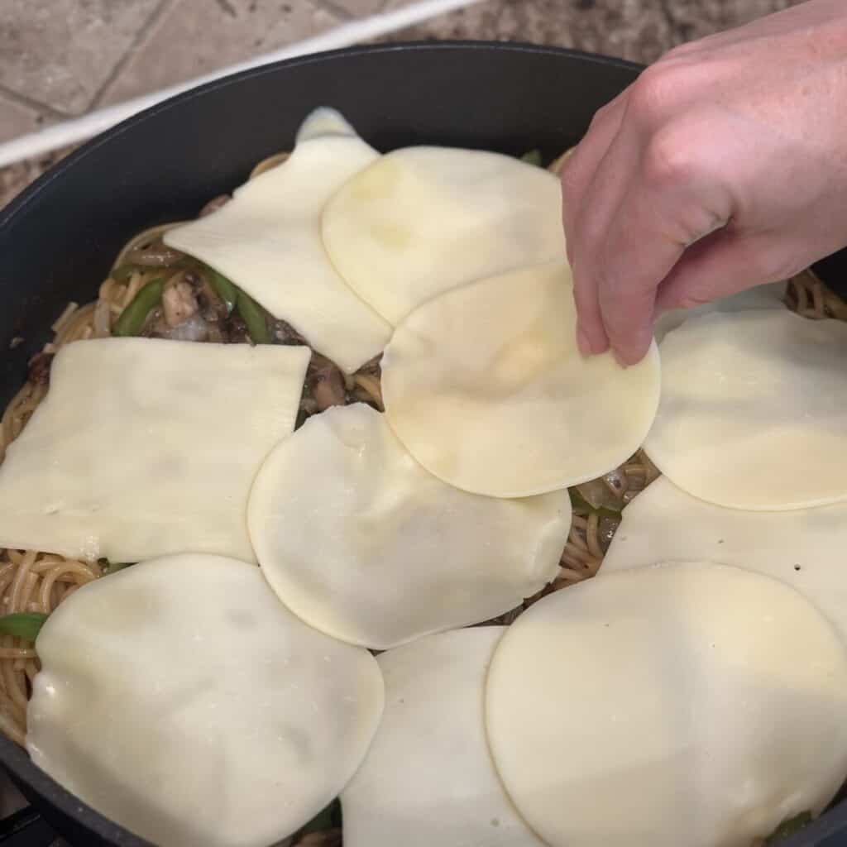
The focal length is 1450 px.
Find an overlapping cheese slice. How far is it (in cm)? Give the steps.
Pixel: (390, 536)
Opposite edges: (251, 500), (553, 576)
Size in pixels = sqrt((553 - 251)**2 + (576 - 500)**2) = 311 px
Actual size ~ 9.3 cm
Depth = focal length * actual size / size in pixels = 1450 * 9.3 / 311 = 43.4 cm
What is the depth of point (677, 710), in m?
0.398
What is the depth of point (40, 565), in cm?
44.6
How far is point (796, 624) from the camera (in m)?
0.410
